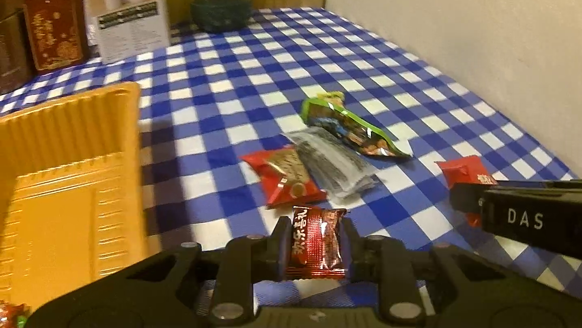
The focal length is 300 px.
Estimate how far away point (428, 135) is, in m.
0.330
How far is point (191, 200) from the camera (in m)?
0.232
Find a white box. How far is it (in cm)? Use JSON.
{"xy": [129, 3], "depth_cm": 38.8}
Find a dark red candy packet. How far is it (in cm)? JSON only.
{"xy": [315, 246], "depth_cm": 14.0}
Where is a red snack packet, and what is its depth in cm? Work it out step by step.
Pixel: (283, 177)
Edges: (262, 189), (304, 167)
Apparent size = sqrt((304 - 262)^2 + (189 - 167)^2) = 47 px
Physical size ≈ 3.7 cm
Distance = focal length * physical size / apparent size = 300 * 3.7 / 47 = 23.6 cm
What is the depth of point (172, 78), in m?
0.389
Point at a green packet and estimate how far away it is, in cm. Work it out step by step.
Pixel: (349, 129)
Edges: (306, 99), (396, 146)
Apparent size = sqrt((396 - 306)^2 + (146 - 99)^2) = 102 px
Physical size ≈ 9.6 cm
Distance = focal length * physical size / apparent size = 300 * 9.6 / 102 = 28.2 cm
